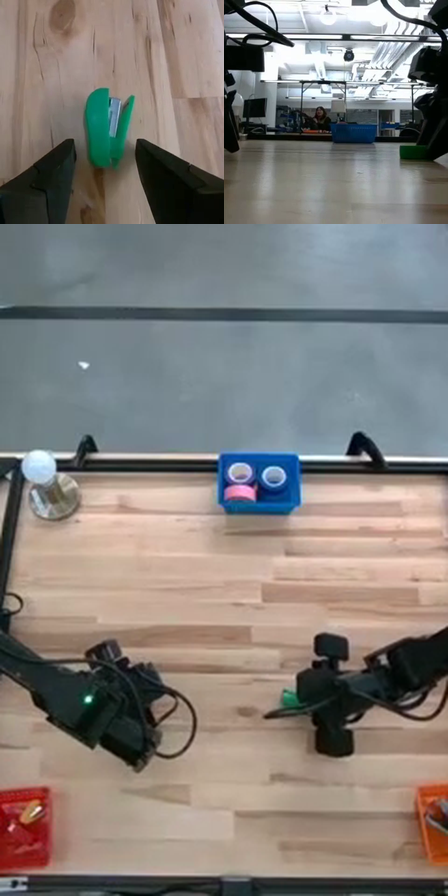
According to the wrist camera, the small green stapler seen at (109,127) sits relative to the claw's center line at 13 mm up.
